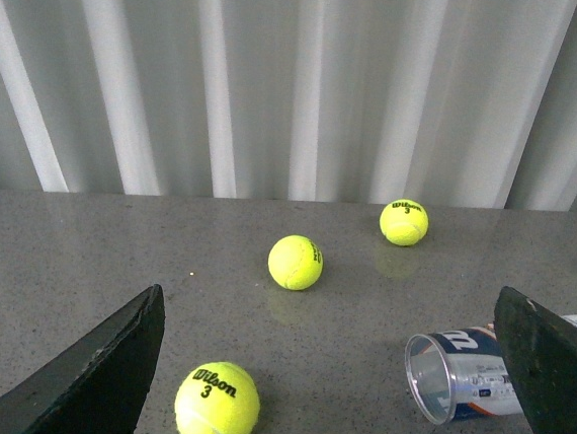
### Is the spot at pixel <442, 125> at less than 130 centimeters from the camera?
yes

### I need to know: is the spot at pixel <369, 52> over 93 centimeters from the camera?
no

### Depth reading at the spot at pixel <341, 264>? [cm]
56.0 centimeters

